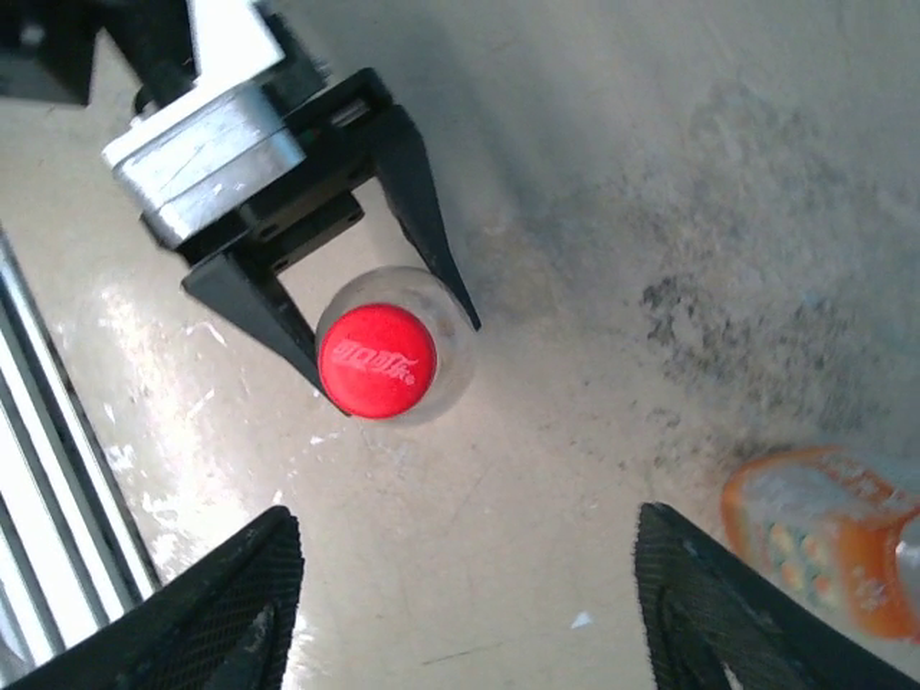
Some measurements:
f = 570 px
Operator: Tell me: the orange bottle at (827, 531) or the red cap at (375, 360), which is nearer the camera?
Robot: The red cap, by the look of it.
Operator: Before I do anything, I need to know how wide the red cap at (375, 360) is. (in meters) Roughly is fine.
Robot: My estimate is 0.03 m.
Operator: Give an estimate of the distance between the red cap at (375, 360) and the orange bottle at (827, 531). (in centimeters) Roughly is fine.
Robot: Roughly 26 cm in a straight line.
